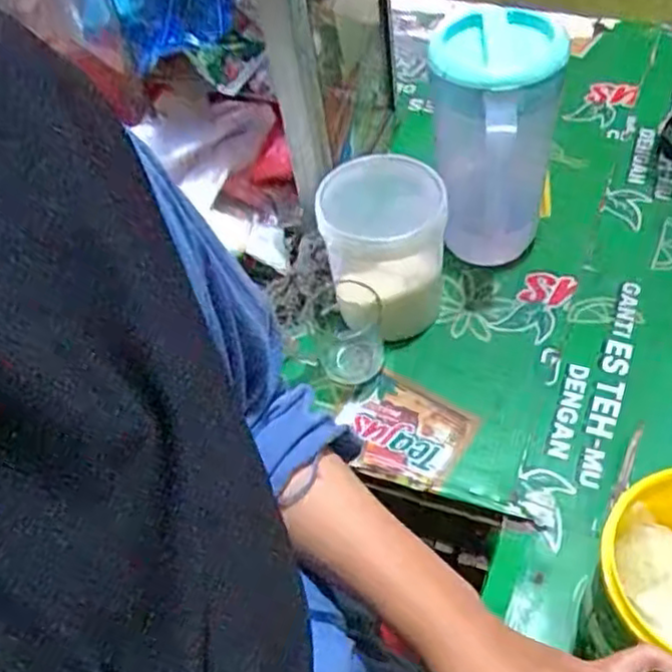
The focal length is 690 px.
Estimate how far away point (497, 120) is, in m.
0.646
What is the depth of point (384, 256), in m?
0.645
